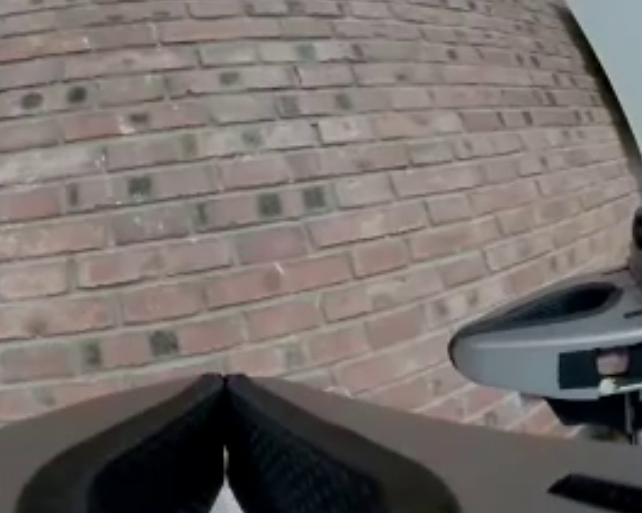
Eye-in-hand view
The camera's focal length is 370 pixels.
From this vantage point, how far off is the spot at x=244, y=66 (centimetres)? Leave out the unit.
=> 60.1
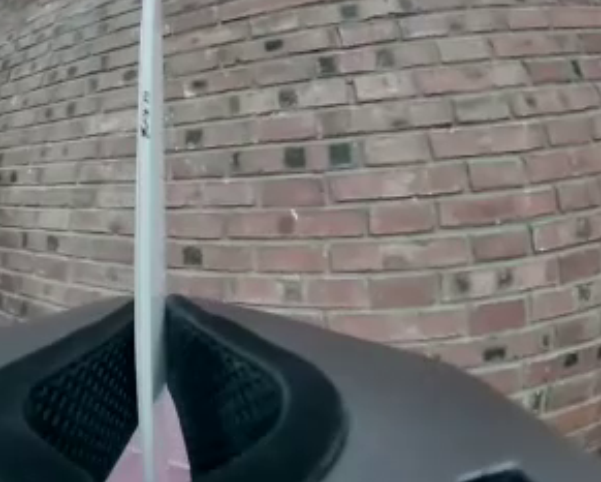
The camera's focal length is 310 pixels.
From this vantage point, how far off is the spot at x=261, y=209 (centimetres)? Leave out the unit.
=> 58.4
